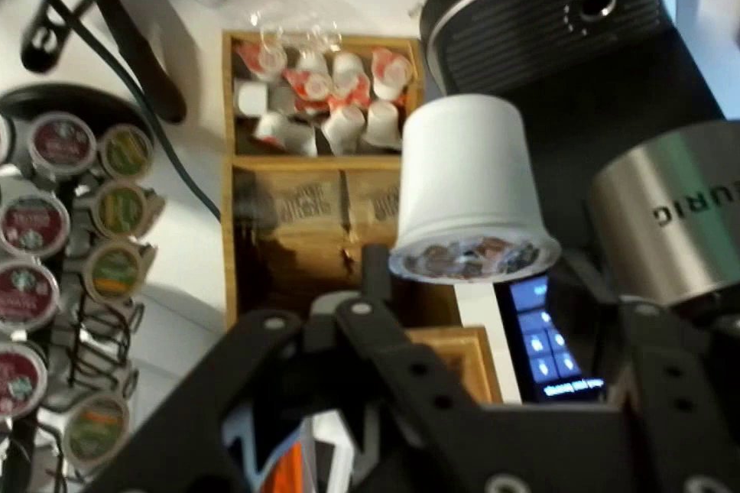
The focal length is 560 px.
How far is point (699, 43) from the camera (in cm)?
53.9
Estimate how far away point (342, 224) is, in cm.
41.2
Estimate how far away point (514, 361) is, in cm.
41.5
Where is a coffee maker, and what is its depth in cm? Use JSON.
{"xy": [713, 206], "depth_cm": 28.7}
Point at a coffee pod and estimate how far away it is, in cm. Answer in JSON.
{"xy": [472, 164], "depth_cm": 16.0}
